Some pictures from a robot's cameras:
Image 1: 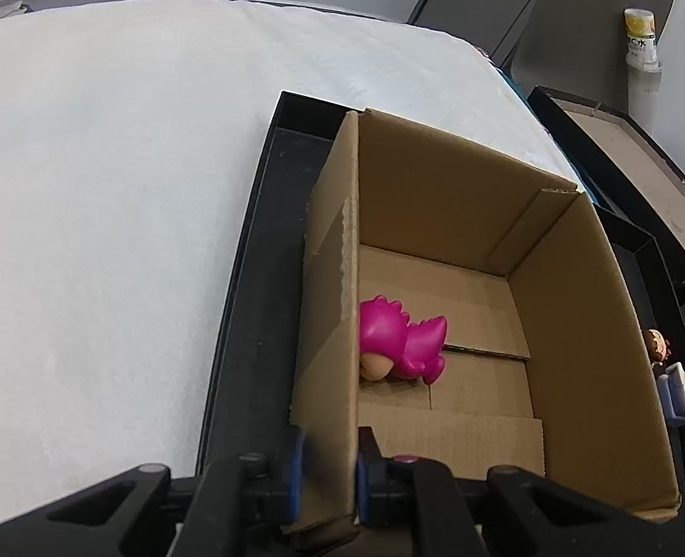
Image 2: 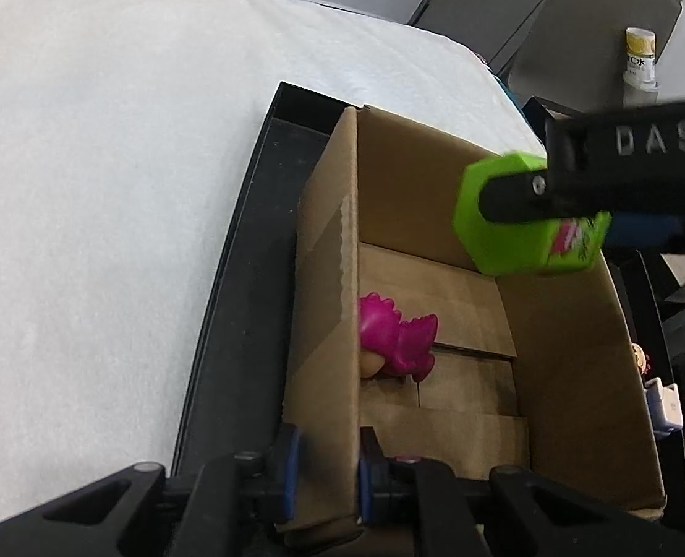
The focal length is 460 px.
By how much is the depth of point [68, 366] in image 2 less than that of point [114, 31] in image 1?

173 millimeters

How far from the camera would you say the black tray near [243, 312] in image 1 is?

~250 millimeters

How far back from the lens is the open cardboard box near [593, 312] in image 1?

~228 millimeters

